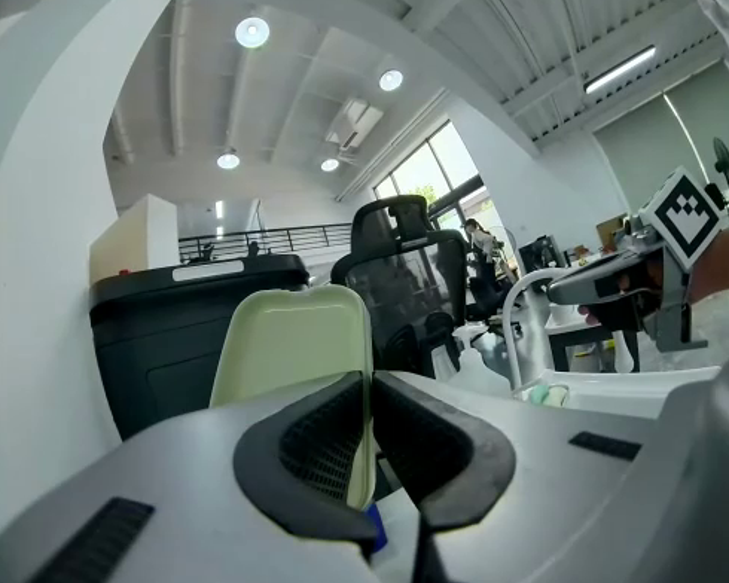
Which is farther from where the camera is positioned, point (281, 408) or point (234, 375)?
point (234, 375)

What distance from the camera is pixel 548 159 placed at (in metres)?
3.08

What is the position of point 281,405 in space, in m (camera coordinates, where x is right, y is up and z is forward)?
(-0.029, -0.042, 0.075)

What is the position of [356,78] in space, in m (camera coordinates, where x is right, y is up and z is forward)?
(-0.185, 4.774, 3.730)

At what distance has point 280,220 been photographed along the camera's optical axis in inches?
231.68

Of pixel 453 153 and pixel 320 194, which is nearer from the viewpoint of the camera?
pixel 453 153

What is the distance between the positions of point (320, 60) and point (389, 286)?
5206mm

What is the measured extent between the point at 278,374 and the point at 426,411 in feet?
0.32

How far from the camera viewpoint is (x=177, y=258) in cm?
127.8

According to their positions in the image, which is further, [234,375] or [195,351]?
[195,351]

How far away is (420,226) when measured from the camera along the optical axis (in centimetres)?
70.1

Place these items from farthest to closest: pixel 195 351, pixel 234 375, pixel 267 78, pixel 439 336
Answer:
1. pixel 267 78
2. pixel 439 336
3. pixel 195 351
4. pixel 234 375

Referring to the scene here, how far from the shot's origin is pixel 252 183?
5339mm

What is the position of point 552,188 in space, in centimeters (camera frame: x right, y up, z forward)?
(356.4, 184.8, 320.0)

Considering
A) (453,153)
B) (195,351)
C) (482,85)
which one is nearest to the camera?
(195,351)

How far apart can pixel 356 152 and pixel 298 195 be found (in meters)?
2.28

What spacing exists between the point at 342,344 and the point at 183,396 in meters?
0.41

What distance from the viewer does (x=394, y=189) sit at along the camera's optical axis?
254.18 inches

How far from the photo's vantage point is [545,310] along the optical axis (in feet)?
9.41

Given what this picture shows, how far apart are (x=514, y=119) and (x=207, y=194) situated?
659.9 cm

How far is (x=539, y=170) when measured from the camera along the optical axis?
328.3 cm

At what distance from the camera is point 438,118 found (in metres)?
4.52

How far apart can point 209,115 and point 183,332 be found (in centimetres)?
596.8
